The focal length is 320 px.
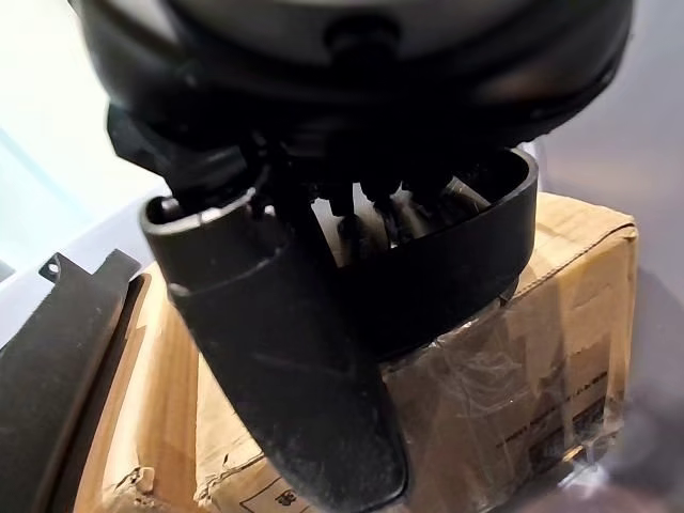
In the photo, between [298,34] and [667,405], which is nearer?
[298,34]

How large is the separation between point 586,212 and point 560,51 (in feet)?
0.373

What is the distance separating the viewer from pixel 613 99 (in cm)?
11.3

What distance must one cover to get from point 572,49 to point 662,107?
0.311 feet

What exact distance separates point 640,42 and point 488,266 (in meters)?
0.089

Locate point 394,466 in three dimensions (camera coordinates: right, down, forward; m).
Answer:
(0.014, 0.051, 0.083)

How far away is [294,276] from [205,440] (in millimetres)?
104

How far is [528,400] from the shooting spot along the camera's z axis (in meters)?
0.139

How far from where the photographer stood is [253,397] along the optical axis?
6.8 cm

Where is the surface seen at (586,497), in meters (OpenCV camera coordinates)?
(0.118, 0.110, 0.153)

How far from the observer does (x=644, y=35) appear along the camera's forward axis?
9.8 centimetres

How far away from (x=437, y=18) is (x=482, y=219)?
5.2 centimetres

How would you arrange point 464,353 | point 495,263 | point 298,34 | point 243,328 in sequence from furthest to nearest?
point 464,353 > point 495,263 > point 243,328 > point 298,34

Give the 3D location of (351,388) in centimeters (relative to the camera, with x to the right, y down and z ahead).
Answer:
(0.3, 2.8, 7.4)

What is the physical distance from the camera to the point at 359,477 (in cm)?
8.0

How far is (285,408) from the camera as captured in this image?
0.230 feet

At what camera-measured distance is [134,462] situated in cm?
11.4

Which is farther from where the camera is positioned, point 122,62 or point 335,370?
point 335,370

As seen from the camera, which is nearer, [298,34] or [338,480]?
[298,34]

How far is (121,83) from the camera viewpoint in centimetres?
5.0

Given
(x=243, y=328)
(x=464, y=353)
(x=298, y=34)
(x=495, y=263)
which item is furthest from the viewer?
(x=464, y=353)

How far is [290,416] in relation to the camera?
7.1cm
